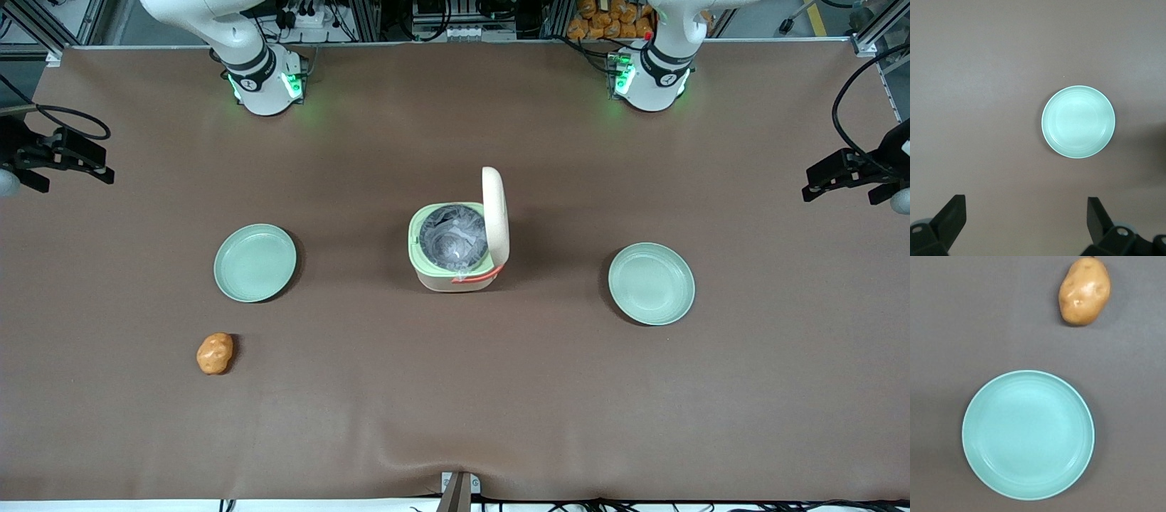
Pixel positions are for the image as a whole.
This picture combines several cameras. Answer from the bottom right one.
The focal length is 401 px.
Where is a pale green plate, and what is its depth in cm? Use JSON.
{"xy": [1028, 435], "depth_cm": 60.9}
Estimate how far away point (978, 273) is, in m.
0.581
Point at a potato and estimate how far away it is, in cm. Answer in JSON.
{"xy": [1084, 290], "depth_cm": 52.7}
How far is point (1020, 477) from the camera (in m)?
0.619
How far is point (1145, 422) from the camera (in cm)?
60.9
